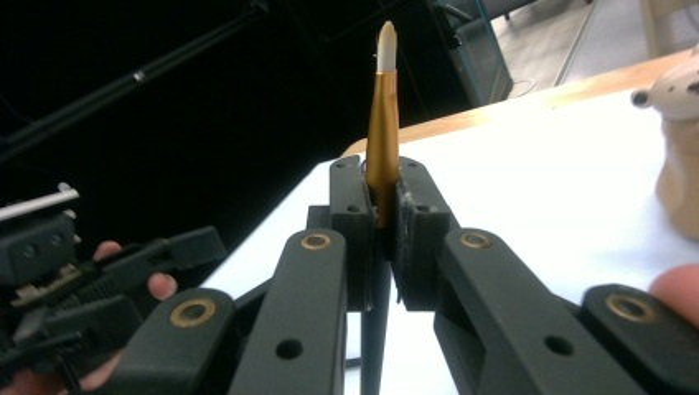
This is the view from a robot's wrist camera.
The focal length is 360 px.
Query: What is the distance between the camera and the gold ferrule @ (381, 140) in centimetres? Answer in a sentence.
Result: Its depth is about 9.7cm.
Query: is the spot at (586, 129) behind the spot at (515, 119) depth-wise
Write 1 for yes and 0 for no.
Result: 0
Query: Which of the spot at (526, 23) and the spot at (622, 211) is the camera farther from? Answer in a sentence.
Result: My answer is the spot at (526, 23).
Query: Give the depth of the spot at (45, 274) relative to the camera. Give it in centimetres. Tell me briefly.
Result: Maybe 23.0cm.
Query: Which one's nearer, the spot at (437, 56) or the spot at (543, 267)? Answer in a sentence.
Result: The closer one is the spot at (543, 267).
